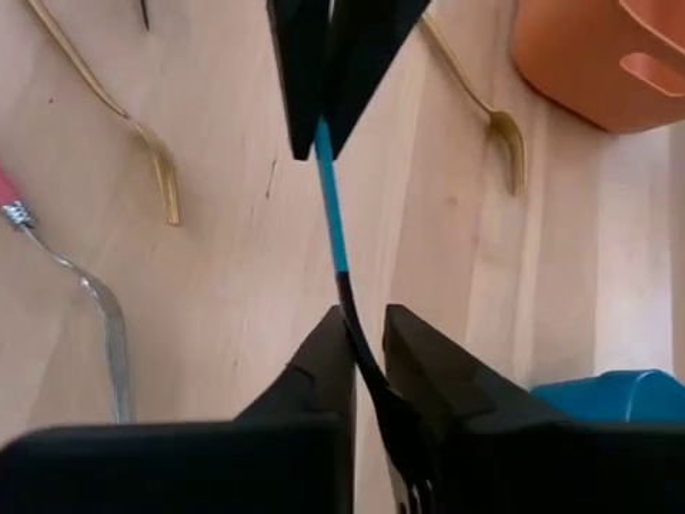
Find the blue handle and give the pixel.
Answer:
[333, 200]

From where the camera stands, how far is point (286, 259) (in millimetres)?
222

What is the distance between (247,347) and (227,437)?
0.177 metres

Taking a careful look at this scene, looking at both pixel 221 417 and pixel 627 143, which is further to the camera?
pixel 627 143

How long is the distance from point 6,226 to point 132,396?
8.5 centimetres

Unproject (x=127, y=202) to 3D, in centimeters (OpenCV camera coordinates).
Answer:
(-9.5, -2.4, 19.9)

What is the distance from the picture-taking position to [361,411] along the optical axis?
22.0 centimetres

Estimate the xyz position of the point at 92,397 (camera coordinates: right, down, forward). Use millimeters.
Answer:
(-99, 56, 178)

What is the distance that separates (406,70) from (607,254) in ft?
0.578

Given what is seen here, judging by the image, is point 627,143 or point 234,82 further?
point 627,143

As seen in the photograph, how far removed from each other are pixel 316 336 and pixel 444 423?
29 millimetres

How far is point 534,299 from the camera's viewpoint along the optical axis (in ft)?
0.907

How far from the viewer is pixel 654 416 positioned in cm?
21.6

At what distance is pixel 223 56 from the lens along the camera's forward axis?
232mm

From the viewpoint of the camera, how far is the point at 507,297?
269 millimetres

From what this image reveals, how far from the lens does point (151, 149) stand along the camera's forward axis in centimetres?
20.4

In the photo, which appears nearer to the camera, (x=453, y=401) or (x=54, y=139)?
(x=453, y=401)

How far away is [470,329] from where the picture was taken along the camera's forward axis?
0.834 ft
